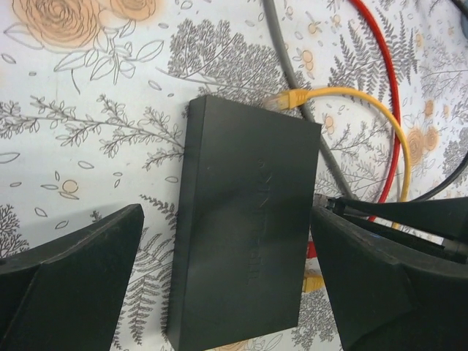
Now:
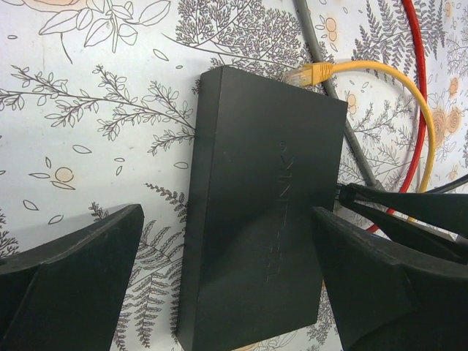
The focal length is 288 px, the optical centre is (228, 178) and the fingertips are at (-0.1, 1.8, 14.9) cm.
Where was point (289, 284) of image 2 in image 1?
[271, 288]
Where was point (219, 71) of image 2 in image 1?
[203, 99]
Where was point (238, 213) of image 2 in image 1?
[220, 221]
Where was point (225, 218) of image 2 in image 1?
[209, 226]
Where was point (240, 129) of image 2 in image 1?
[222, 148]
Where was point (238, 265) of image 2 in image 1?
[221, 268]
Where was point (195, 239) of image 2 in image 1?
[183, 244]
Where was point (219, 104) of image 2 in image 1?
[203, 127]
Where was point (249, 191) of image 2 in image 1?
[231, 202]
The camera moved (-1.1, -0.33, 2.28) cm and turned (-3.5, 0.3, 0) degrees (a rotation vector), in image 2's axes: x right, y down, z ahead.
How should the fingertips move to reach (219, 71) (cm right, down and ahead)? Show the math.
Same point in image 1: (203, 99)
Lens distortion: small
With the camera's turn undone = (203, 99) rotated by (3.5, -0.3, 0) degrees = (201, 80)
Parallax in x = 201 - 219 = -18 px
Pixels from centre = 201 - 228 = -27 px
Depth = (focal length × move right - pixels from centre × move ahead) / parallax = (288 × (-1.1) - (-27) × 2.28) / (-18) = (-316.8 - (-61.56)) / (-18) = -255.24 / (-18) = 14.2 cm
Right of the camera = (x - centre x) × depth / focal length = (219 - 228) × 14.2 / 288 = -0.4 cm
Down from the camera = (y - centre y) × depth / focal length = (71 - 178) × 14.2 / 288 = -5.3 cm
Offset = (right, down, depth) - fingertips = (-0.4, -5.3, 14.2) - (-0.1, 1.8, 14.9) = (-0.3, -7.1, -0.7) cm
Between the fingers? no
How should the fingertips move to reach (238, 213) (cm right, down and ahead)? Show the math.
Same point in image 1: (220, 221)
Lens distortion: small
With the camera's turn undone = (220, 221) rotated by (3.5, -0.3, 0) degrees = (219, 203)
Parallax in x = 219 - 238 = -19 px
Pixels from centre = 219 - 228 = -9 px
Depth = (focal length × move right - pixels from centre × move ahead) / parallax = (288 × (-1.1) - (-9) × 2.28) / (-19) = (-316.8 - (-20.52)) / (-19) = -296.28 / (-19) = 15.6 cm
Right of the camera = (x - centre x) × depth / focal length = (238 - 228) × 15.6 / 288 = 0.5 cm
Down from the camera = (y - centre y) × depth / focal length = (213 - 178) × 15.6 / 288 = 1.9 cm
Offset = (right, down, depth) - fingertips = (0.5, 1.9, 15.6) - (-0.1, 1.8, 14.9) = (0.6, 0.1, 0.7) cm
Between the fingers? yes
